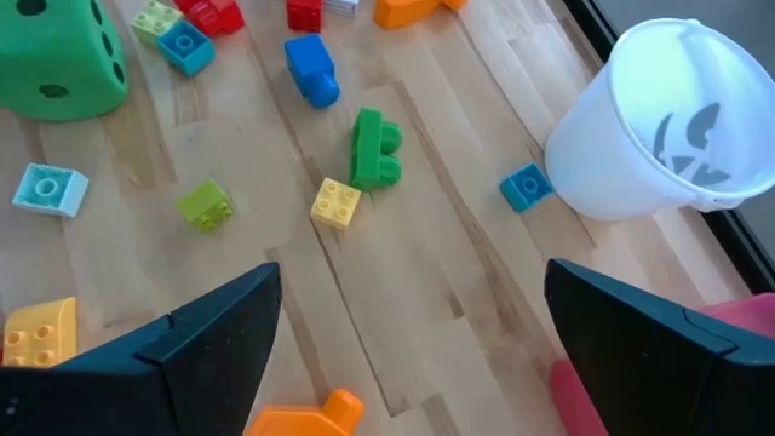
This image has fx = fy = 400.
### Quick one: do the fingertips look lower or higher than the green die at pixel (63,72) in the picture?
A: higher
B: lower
B

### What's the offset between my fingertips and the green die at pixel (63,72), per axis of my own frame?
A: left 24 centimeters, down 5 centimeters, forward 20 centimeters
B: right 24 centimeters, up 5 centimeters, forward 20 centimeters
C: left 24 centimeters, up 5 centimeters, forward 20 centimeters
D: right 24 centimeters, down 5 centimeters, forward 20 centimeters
C

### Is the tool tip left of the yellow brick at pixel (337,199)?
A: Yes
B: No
B

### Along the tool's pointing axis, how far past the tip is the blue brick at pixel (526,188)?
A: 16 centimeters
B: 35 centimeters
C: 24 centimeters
C

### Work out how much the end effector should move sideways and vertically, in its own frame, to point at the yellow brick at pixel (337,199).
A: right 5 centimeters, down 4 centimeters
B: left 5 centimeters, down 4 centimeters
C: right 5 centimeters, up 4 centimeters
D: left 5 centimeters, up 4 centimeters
B

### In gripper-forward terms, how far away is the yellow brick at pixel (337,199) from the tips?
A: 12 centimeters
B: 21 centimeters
B

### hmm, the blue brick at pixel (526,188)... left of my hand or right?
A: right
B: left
A

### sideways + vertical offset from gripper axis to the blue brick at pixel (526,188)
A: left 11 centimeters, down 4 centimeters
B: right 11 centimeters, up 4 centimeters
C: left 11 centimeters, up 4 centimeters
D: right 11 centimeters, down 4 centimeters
D

